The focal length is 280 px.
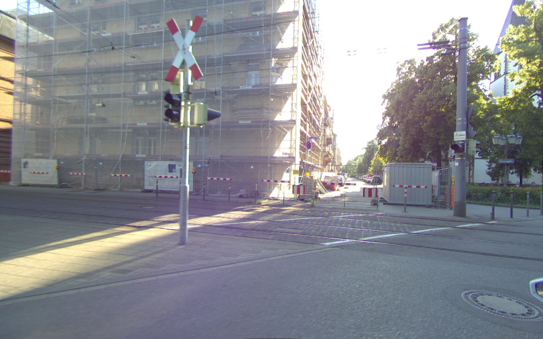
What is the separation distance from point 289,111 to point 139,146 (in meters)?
11.9

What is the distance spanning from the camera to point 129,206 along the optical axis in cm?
1027

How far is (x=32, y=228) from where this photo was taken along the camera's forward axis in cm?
659

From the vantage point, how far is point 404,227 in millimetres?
7549

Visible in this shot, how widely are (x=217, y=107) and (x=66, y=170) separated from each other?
1107 cm

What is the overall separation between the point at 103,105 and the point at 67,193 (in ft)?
29.3

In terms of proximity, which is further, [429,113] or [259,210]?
[429,113]

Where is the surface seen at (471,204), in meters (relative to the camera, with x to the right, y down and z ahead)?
(10.85, 1.73, 15.31)

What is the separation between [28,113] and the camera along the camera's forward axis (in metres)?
20.5

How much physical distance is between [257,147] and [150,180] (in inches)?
275

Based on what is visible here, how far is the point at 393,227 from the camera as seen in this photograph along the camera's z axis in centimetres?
761

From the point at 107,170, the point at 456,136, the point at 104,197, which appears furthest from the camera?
the point at 107,170

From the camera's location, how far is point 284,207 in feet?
37.2

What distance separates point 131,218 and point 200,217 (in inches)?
74.2

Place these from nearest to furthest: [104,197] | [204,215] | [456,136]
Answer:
[204,215]
[456,136]
[104,197]

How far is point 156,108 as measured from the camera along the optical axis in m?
19.8

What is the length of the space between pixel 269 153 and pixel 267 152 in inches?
63.5

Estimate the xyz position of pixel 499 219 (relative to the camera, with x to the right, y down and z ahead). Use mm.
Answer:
(7932, 1613, 9772)

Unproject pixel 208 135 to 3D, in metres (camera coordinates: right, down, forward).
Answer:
(-4.44, -2.34, 18.84)

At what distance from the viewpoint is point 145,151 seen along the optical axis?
20285 millimetres

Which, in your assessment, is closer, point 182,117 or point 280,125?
point 182,117

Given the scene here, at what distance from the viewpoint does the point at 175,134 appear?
19400 mm

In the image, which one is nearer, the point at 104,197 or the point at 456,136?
the point at 456,136
